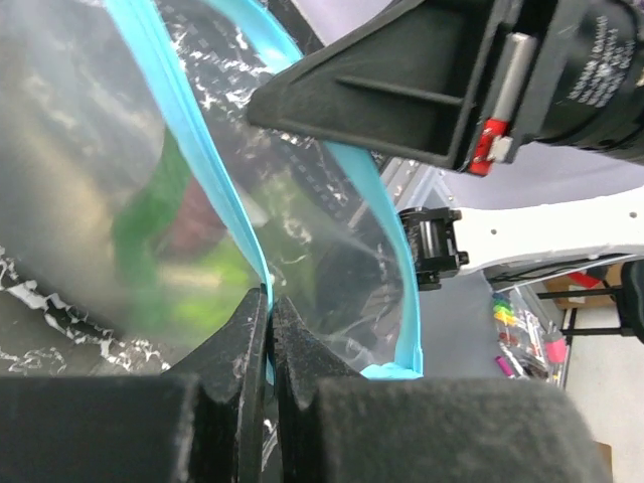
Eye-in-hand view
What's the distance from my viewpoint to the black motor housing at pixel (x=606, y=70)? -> ~17.1 cm.
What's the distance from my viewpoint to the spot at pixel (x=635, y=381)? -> ~234.7 cm.
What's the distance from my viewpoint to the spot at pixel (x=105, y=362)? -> ~34.4 cm.
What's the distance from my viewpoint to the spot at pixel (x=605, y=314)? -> ~257.7 cm.
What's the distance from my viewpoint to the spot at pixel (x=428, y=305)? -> ~66.0 cm.
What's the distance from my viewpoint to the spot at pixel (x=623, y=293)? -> ~171.1 cm.
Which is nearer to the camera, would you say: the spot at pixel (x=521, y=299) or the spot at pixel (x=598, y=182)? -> The spot at pixel (x=598, y=182).
